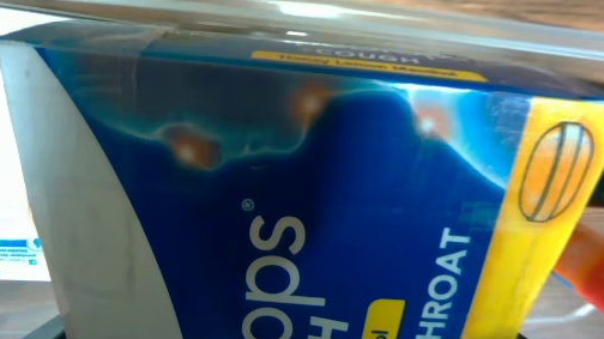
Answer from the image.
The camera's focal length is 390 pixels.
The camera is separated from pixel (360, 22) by 7.5 in.
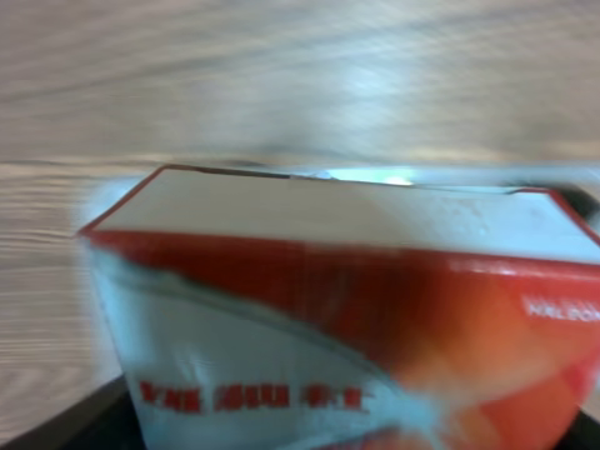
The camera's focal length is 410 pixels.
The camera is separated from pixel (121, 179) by 12.1 in.
